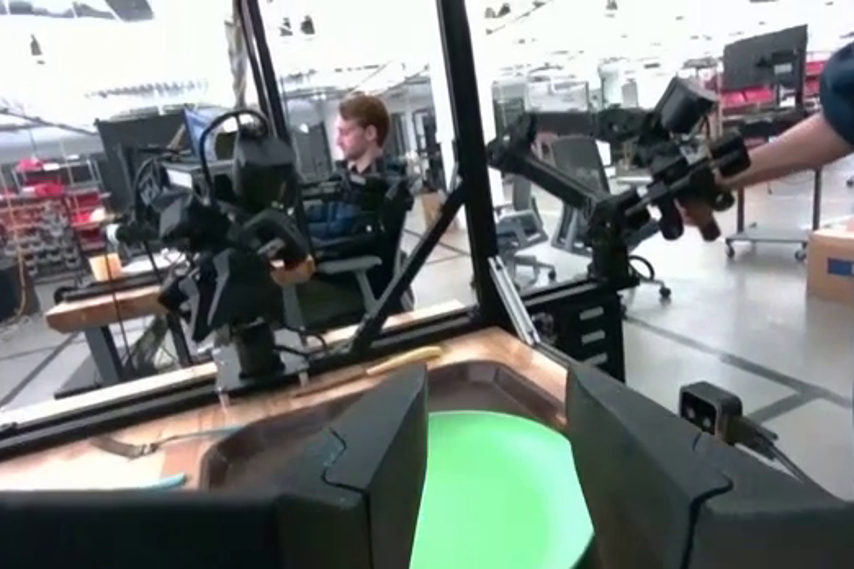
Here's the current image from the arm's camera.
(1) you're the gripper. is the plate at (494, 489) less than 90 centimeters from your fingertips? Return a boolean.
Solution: True
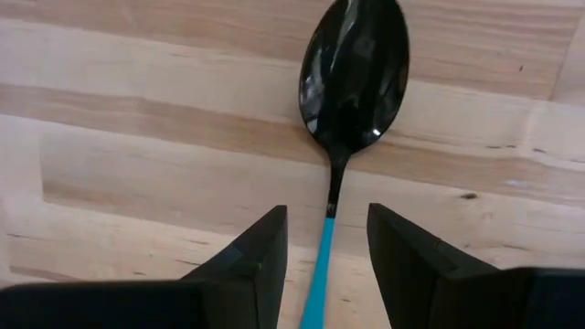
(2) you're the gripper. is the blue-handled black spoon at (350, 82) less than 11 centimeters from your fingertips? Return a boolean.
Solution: True
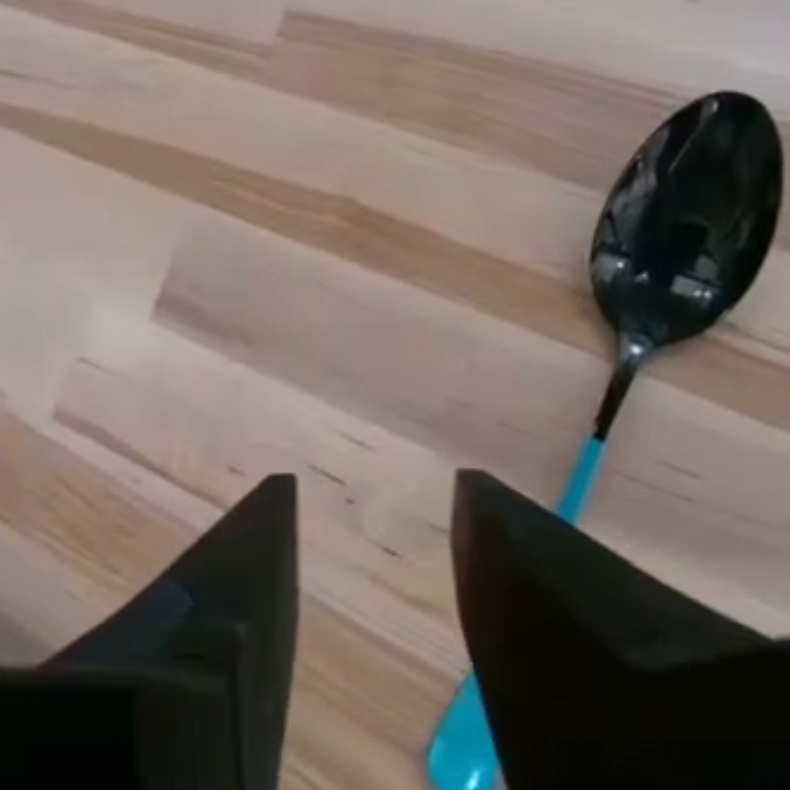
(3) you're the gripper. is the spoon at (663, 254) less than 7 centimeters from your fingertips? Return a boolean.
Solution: False
